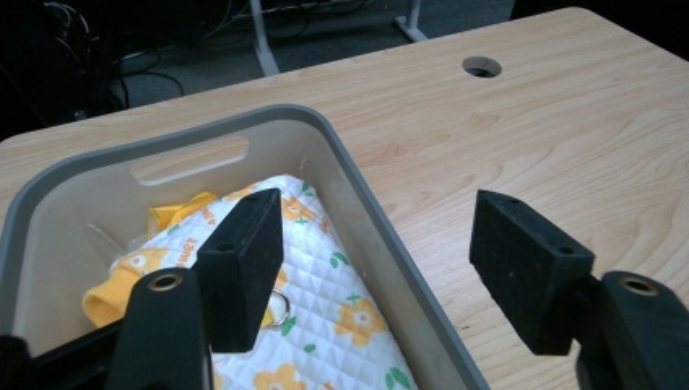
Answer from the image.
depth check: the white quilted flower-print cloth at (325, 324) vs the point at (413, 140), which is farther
point at (413, 140)

